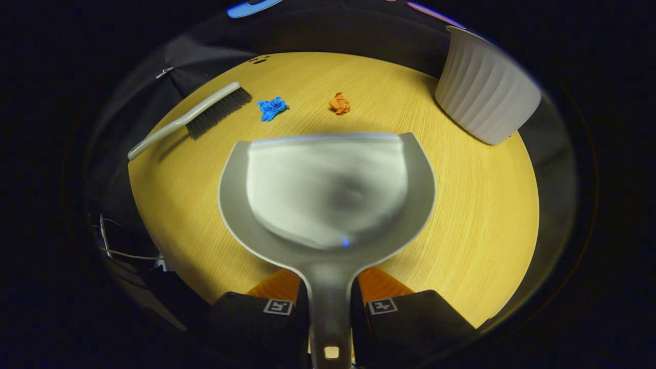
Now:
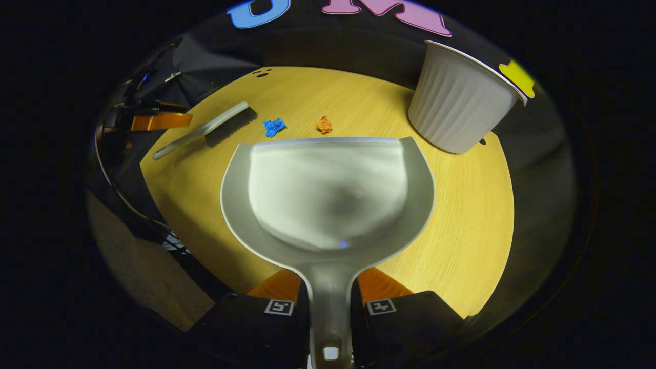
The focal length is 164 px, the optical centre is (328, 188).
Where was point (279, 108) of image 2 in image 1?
[278, 90]
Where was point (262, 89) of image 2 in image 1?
[259, 74]
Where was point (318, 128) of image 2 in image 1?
[331, 107]
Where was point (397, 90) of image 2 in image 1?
[416, 75]
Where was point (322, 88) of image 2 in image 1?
[329, 69]
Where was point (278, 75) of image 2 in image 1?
[277, 60]
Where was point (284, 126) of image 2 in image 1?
[285, 106]
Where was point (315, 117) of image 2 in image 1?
[326, 95]
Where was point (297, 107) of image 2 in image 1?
[301, 87]
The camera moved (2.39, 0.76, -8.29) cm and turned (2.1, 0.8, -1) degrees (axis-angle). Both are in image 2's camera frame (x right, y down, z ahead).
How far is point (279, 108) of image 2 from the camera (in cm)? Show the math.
Match in image 1: (278, 90)
Lens distortion: too large to triangulate
Estimated depth ~ 35.9 cm
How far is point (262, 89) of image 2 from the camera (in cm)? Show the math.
Match in image 1: (259, 74)
Lens distortion: too large to triangulate
Estimated depth ~ 43.1 cm
